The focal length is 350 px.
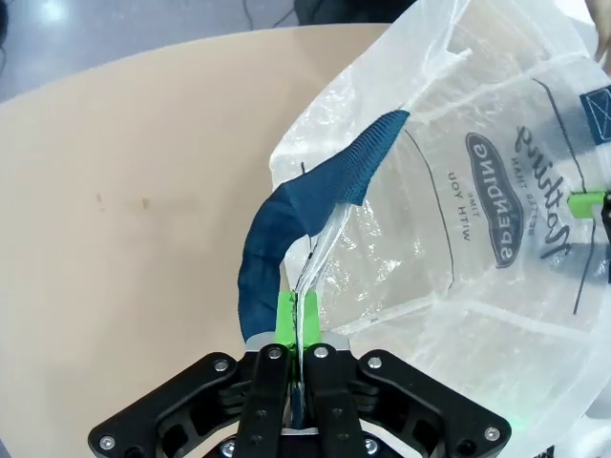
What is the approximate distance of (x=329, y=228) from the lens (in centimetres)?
13.5

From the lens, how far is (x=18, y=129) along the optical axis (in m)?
0.328

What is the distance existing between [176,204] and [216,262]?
8.2 centimetres

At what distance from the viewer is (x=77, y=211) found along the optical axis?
1.155ft

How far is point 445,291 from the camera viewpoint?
38.7 centimetres

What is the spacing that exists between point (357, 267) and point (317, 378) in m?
0.321

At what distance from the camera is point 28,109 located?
330mm

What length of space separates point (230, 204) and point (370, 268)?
183 millimetres

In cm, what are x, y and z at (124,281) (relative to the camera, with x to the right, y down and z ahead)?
(-21.1, 5.6, 36.5)

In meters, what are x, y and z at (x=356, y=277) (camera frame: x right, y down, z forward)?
(0.062, 0.052, 0.410)

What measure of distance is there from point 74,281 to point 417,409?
16.10 inches

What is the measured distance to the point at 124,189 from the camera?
364 mm

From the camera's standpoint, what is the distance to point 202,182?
1.256ft

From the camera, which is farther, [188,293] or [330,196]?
[188,293]

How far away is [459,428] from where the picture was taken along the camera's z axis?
0.072 metres

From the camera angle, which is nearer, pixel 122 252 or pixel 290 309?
pixel 290 309
